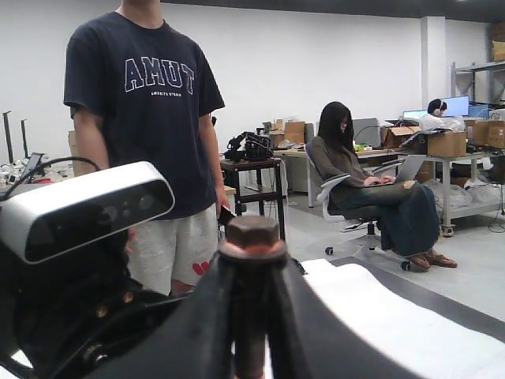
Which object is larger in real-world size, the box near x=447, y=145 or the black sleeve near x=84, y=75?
the box
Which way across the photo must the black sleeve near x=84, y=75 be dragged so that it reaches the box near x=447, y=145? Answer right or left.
right
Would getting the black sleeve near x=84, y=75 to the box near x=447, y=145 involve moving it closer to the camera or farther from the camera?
farther
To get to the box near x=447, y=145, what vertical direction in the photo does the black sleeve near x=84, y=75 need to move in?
down
